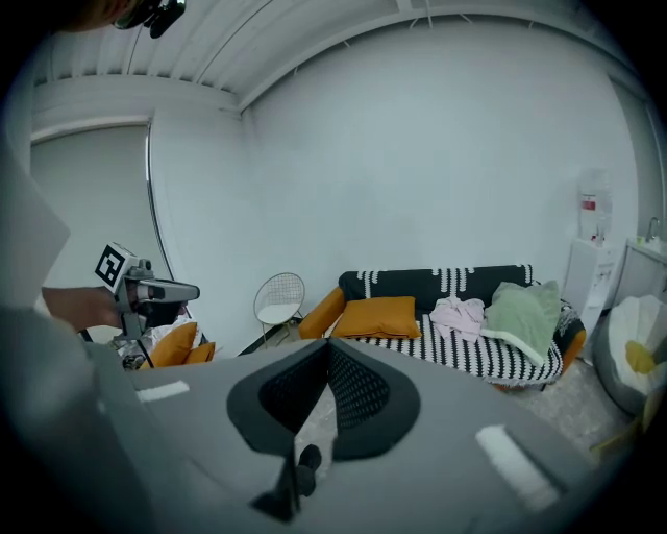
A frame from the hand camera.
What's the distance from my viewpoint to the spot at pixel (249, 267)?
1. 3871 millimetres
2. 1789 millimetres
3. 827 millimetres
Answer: 2
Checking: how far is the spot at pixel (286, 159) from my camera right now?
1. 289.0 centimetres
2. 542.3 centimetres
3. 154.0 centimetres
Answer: 3
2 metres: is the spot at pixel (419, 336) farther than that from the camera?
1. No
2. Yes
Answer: 1
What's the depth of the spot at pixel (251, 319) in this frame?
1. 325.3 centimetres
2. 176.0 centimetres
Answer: 2
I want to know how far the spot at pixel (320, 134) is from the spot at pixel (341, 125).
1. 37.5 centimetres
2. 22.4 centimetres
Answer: 2
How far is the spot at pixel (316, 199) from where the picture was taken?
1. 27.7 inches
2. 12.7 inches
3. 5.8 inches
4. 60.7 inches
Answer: 4
